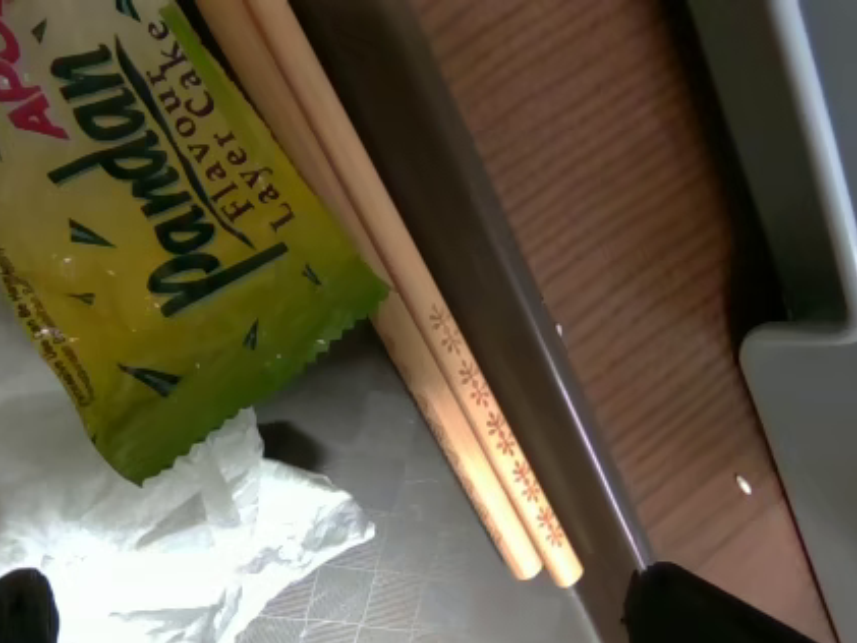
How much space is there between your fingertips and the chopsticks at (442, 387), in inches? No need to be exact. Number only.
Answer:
2
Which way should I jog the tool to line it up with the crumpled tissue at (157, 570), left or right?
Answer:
left
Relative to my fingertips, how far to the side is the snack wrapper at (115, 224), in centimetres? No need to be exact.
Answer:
left by 3
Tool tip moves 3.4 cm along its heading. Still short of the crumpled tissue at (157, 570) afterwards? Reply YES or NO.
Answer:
NO
